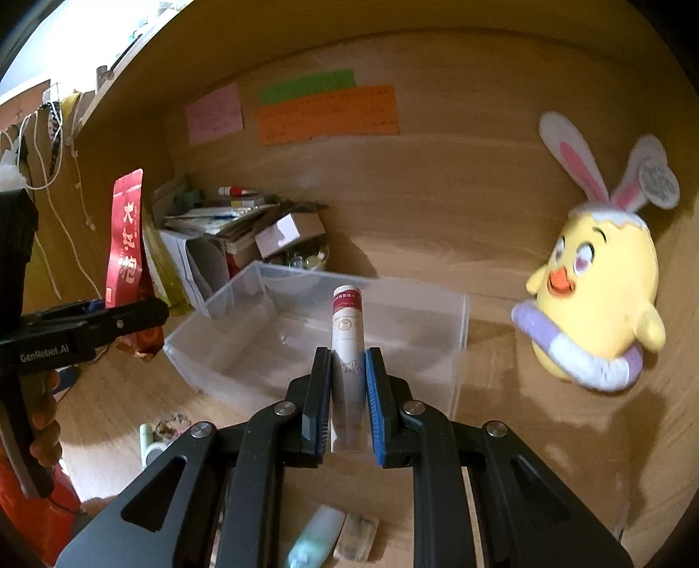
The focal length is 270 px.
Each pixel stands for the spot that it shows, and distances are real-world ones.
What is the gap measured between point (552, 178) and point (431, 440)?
1.041 ft

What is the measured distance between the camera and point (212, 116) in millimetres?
353

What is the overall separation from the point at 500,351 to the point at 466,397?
0.08 m

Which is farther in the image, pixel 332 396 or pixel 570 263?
pixel 570 263

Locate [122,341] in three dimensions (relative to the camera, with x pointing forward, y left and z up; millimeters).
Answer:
(143, 159, -37)

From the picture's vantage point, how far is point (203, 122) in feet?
1.20

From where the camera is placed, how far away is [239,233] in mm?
339

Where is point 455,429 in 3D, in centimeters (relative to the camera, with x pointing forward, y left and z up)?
(7.0, -3.4, -4.3)

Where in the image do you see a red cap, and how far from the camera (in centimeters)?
(347, 300), 13.8 centimeters

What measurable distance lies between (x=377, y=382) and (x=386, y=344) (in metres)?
0.21

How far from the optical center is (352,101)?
27.3 centimetres

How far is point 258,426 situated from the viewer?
0.220 ft

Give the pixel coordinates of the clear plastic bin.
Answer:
(461, 332)

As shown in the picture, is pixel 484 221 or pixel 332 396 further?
pixel 484 221

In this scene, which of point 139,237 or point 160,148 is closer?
point 139,237

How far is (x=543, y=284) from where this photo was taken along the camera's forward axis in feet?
0.74

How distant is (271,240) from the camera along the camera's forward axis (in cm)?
35.0

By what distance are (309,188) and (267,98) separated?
15.6cm

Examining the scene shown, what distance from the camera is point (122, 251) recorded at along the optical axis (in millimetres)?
144
